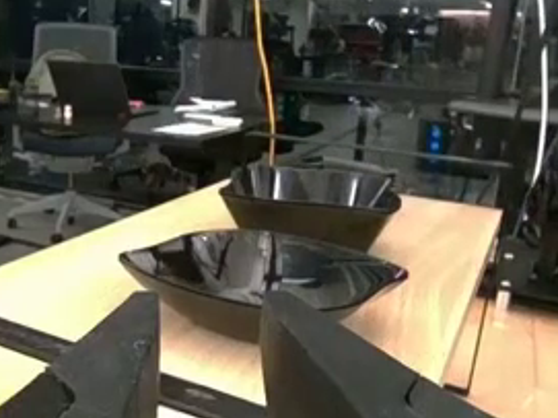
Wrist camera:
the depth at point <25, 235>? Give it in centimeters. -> About 324.5cm.
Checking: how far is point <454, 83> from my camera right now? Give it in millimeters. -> About 3791mm.
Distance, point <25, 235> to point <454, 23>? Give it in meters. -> About 2.513m.
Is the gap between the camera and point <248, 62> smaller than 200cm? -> No.
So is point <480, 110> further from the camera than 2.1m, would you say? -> No.
